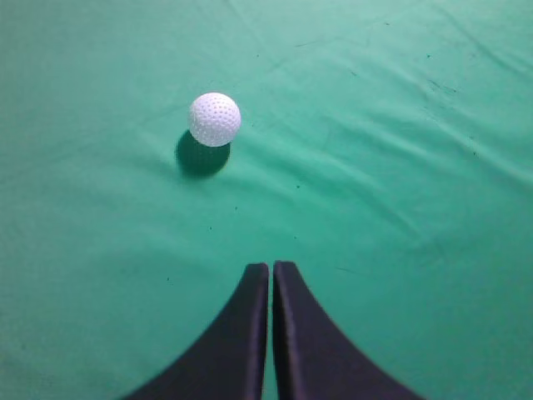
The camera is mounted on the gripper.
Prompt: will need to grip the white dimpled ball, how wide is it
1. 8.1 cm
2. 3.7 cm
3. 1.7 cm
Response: 2. 3.7 cm

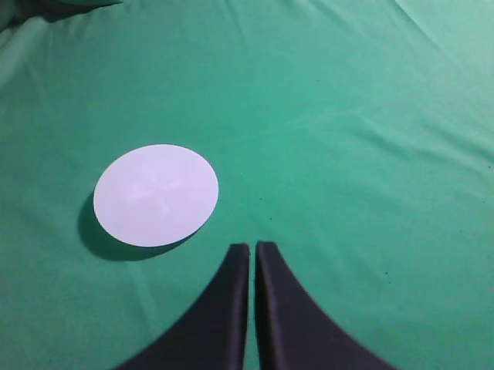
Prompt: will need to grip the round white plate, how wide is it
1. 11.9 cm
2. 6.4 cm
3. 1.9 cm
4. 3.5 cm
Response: 1. 11.9 cm

